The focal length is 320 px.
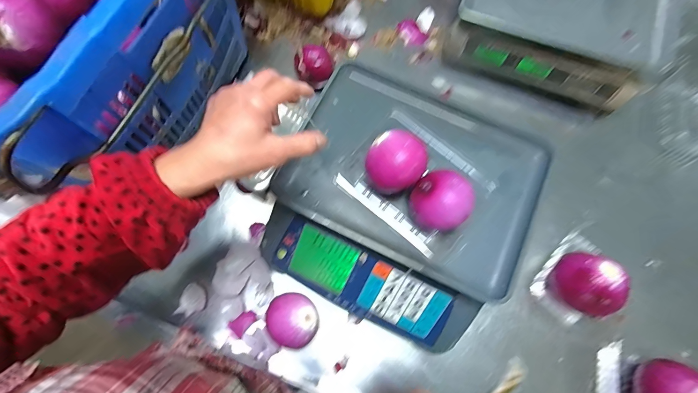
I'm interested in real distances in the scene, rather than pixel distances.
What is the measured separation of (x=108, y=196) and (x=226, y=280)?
0.28 metres

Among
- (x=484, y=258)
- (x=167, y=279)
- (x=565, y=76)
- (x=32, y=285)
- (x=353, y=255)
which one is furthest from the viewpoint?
(x=565, y=76)

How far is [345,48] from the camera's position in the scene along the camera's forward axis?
621 millimetres

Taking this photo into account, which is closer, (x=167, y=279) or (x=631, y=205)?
(x=167, y=279)

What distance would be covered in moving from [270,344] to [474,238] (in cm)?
33.4

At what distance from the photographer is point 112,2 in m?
0.30

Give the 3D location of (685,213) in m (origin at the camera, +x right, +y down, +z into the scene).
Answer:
(0.605, 0.030, 0.576)

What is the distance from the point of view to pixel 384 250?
0.40m

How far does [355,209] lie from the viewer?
431 millimetres

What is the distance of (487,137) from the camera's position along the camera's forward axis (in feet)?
1.49

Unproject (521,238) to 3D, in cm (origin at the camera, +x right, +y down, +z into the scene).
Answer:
(22.0, 5.3, 40.8)

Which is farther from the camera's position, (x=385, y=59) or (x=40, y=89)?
(x=385, y=59)

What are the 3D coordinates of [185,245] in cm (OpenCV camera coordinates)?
(-26.5, 8.0, 51.8)

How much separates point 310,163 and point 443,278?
0.751ft

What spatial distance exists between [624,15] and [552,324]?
0.52 metres

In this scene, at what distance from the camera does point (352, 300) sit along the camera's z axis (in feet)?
1.55

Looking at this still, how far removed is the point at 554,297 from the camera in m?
0.51

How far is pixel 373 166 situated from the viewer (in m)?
0.38

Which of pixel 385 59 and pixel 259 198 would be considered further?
pixel 385 59

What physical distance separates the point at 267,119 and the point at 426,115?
0.26m

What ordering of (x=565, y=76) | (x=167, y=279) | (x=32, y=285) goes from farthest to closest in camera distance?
1. (x=565, y=76)
2. (x=167, y=279)
3. (x=32, y=285)

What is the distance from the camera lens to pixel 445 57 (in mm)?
606

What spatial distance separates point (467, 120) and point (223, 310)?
1.508 feet
